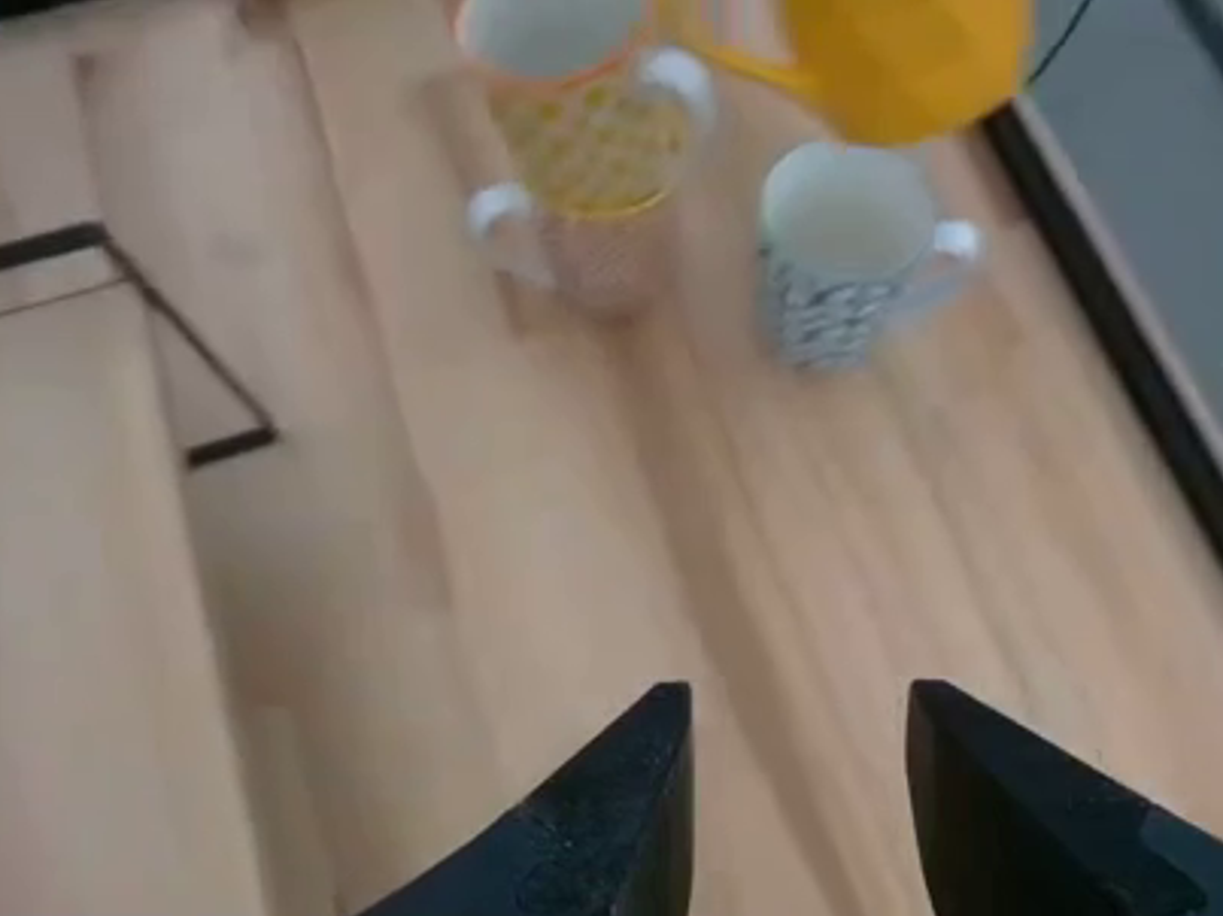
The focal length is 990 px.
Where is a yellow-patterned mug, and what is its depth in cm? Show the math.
Position in the image: (599, 98)
Edges: (490, 104), (714, 104)
Size in pixels = 714 - 490 = 224 px
Actual size ≈ 9.4 cm
Depth = focal length * actual size / size in pixels = 990 * 9.4 / 224 = 41.5 cm
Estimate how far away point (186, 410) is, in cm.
54.0
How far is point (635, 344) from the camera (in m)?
0.57
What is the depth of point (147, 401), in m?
0.38
